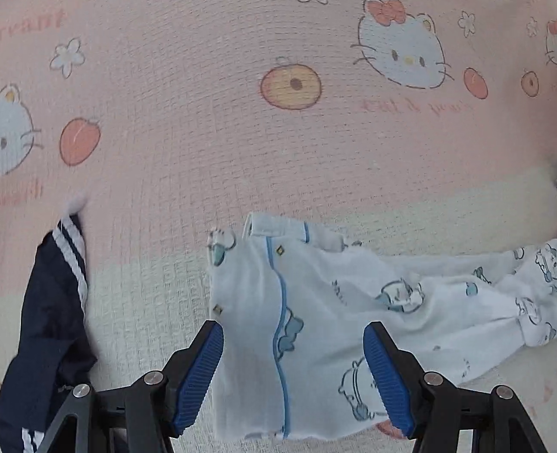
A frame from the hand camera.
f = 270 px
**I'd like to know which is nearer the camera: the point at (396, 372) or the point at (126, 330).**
the point at (396, 372)

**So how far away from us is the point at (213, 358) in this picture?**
9.9 cm

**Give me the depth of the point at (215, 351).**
10.1 cm

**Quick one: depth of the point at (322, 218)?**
20.8 cm

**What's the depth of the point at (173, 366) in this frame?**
7.8 cm

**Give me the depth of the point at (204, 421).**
13.6 cm

